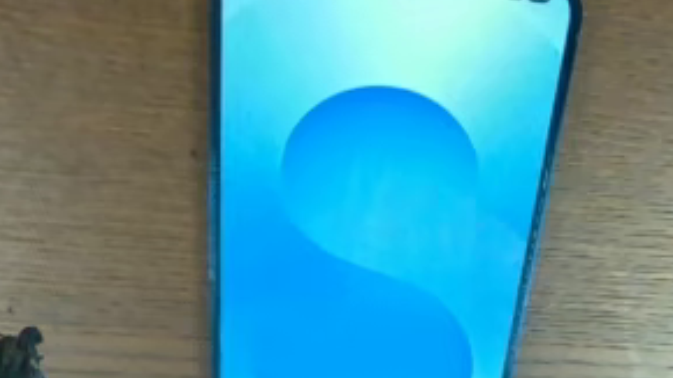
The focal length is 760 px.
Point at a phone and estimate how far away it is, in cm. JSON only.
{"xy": [393, 61], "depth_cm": 15.8}
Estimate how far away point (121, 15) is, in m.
0.163
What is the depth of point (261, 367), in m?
0.189
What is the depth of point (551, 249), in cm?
18.7
